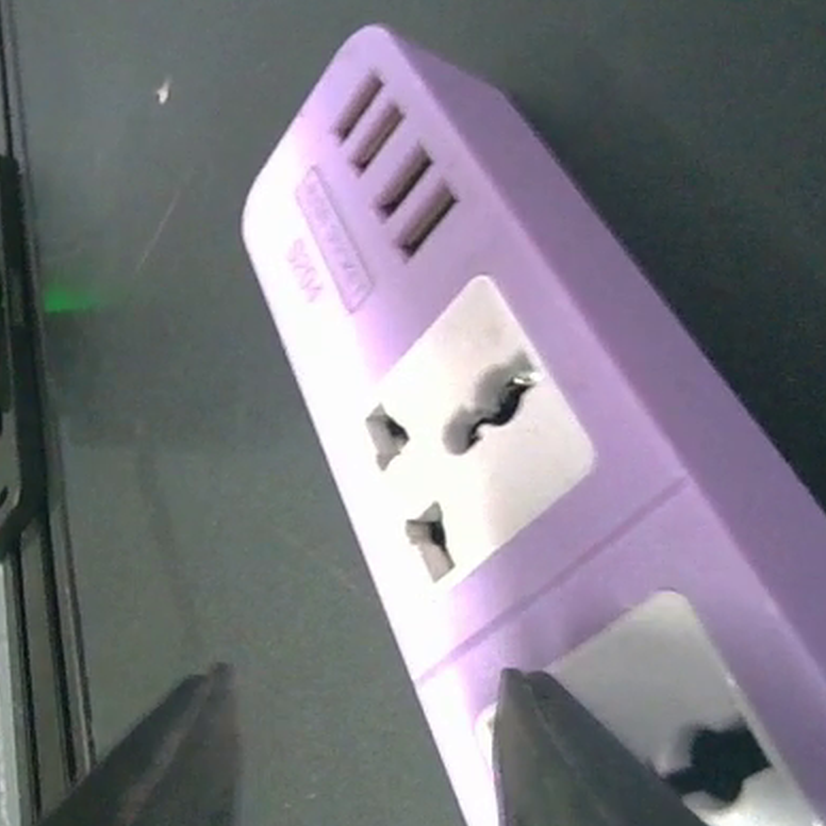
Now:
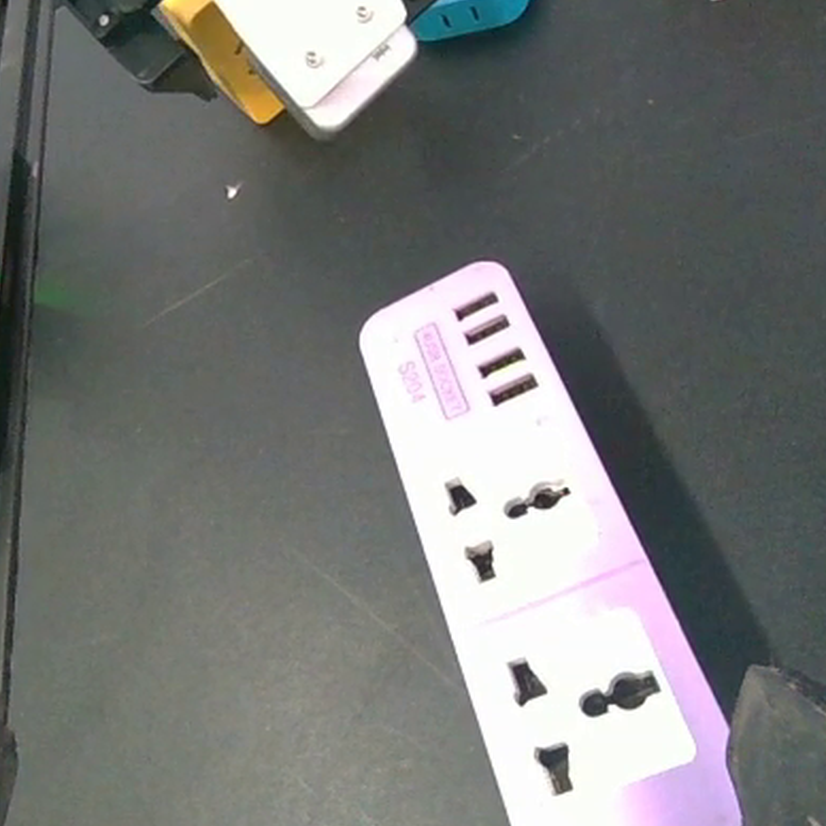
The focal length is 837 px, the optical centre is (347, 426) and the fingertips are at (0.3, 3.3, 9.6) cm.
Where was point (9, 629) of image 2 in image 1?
[86, 687]
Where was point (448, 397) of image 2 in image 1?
[347, 275]
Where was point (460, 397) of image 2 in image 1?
[361, 268]
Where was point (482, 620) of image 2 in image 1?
[442, 658]
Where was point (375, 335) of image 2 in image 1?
[257, 218]
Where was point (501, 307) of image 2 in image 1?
[388, 93]
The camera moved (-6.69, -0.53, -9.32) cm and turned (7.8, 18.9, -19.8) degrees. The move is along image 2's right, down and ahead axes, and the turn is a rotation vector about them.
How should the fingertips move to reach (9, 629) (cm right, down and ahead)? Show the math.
In image 1: (86, 687)
Lens distortion: small
Corrected for the turn = (86, 687) rotated by (-7.8, -18.9, 19.8) degrees = (-410, 697)
Shift in x = -410 - 9 = -419 px
Pixels from centre = -410 - 347 = -757 px
Depth = (focal length * move right - pixels from centre * move ahead) / shift = (837 * (-6.69) - (-757) * (-9.32)) / (-419) = (-5599.53 - 7055.24) / (-419) = -12654.77 / (-419) = 30.2 cm
Right of the camera = (x - centre x) * depth / focal length = (9 - 347) * 30.2 / 837 = -12.2 cm
Down from the camera = (y - centre y) * depth / focal length = (629 - 426) * 30.2 / 837 = 7.3 cm
Offset = (right, down, depth) - fingertips = (-12.2, 7.3, 30.2) - (0.3, 3.3, 9.6) = (-12.5, 4.0, 20.6) cm
If I closed now, would that point be between the fingertips? no
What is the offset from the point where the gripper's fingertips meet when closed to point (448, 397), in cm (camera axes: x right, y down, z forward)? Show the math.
In image 1: (347, 275)
Lens distortion: small
Corrected for the turn = (347, 275) rotated by (-7.8, -18.9, 19.8) degrees = (103, 345)
Shift in x = 103 - 448 = -345 px
Pixels from centre = 103 - 347 = -244 px
Depth = (focal length * move right - pixels from centre * move ahead) / shift = (837 * (-6.69) - (-244) * (-9.32)) / (-345) = (-5599.53 - 2274.08) / (-345) = -7873.61 / (-345) = 22.8 cm
Right of the camera = (x - centre x) * depth / focal length = (448 - 347) * 22.8 / 837 = 2.8 cm
Down from the camera = (y - centre y) * depth / focal length = (397 - 426) * 22.8 / 837 = -0.8 cm
Offset = (right, down, depth) - fingertips = (2.8, -0.8, 22.8) - (0.3, 3.3, 9.6) = (2.5, -4.1, 13.2) cm
If I closed now, would that point be between the fingertips? no
